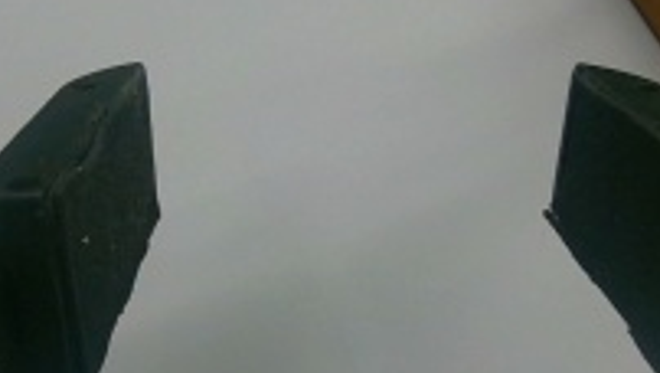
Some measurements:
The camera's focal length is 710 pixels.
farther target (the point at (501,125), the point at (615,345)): The point at (501,125)
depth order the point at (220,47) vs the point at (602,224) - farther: The point at (220,47)
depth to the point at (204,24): 23cm
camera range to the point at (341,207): 19cm
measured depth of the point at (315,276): 18cm
